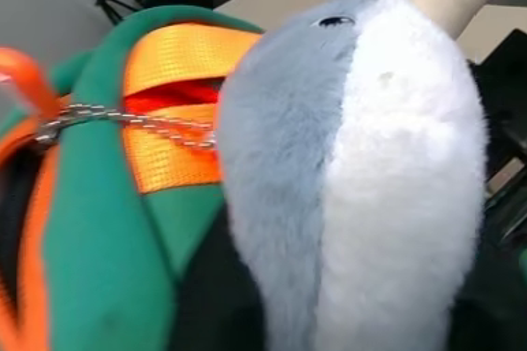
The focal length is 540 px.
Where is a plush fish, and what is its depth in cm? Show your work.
Pixel: (350, 137)
Endpoints: (222, 165), (484, 171)
Apparent span = √((484 - 222)² + (171 - 165)²) = 262 px
Real span ≈ 4.3 cm
Distance from the camera = focal length × real span / apparent span = 540 × 4.3 / 262 = 8.9 cm
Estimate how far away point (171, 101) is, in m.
0.140
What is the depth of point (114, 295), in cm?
10.4
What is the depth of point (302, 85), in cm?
8.6
